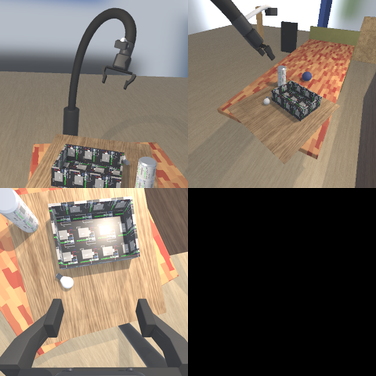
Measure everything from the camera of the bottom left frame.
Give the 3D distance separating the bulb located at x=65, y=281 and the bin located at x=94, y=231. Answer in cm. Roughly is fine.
Straight line: 17 cm.
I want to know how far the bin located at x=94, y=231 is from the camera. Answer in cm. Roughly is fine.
The depth is 42 cm.
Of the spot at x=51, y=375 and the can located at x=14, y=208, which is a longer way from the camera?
The can located at x=14, y=208 lies farther out.
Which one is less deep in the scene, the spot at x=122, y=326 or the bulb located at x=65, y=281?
Going with the bulb located at x=65, y=281.
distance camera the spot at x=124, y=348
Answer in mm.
It's about 1153 mm away.
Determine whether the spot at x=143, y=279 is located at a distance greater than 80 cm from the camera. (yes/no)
no
